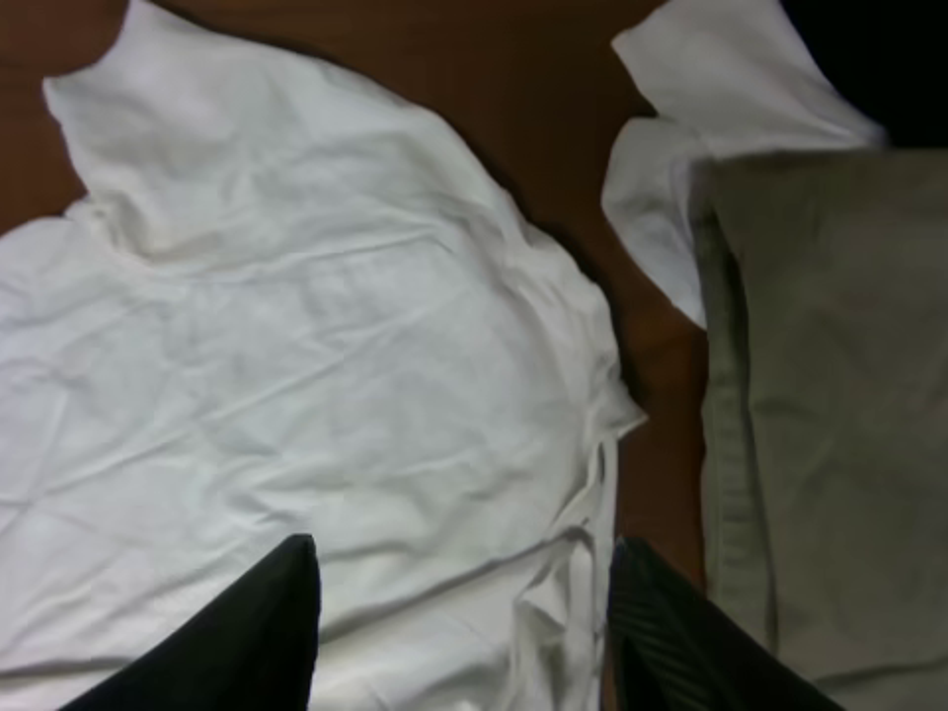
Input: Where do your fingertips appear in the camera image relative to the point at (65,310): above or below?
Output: below
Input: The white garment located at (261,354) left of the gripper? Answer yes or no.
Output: yes
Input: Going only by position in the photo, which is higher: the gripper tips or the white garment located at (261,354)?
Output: the white garment located at (261,354)
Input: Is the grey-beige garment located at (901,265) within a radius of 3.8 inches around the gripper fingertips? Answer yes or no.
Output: no
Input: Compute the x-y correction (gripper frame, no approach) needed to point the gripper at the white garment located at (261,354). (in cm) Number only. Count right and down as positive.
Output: (-10.3, 6.3)
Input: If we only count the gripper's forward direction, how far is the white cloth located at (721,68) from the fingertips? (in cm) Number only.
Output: 26.4
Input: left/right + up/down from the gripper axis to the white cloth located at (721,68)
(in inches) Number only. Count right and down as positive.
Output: (4.8, -2.7)
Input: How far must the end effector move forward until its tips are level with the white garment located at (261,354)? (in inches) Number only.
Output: 8.6
